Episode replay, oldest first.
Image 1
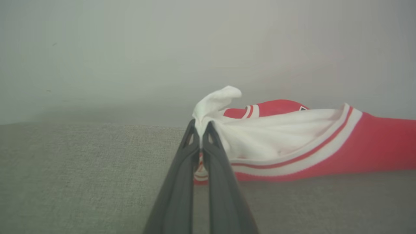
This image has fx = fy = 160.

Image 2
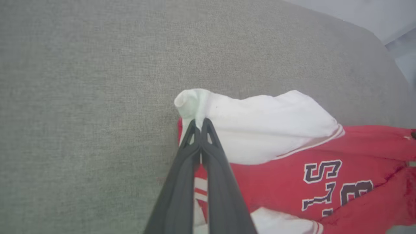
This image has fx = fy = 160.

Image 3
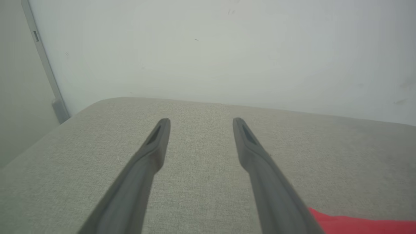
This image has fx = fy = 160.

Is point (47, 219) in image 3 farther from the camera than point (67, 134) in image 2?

yes

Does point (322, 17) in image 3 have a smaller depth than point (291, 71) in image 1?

no

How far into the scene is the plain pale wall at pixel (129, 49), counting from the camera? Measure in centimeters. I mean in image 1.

30.9 cm

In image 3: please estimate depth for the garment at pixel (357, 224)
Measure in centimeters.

19.4 cm

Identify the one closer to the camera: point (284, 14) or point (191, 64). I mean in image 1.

point (284, 14)

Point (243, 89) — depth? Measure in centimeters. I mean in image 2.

21.5 cm

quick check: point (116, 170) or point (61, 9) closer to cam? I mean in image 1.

point (116, 170)

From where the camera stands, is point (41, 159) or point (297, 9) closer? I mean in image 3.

point (41, 159)

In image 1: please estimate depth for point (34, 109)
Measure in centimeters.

33.7 cm

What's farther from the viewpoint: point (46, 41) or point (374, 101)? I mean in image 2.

point (374, 101)

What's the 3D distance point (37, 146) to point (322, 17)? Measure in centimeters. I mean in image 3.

82.7 cm

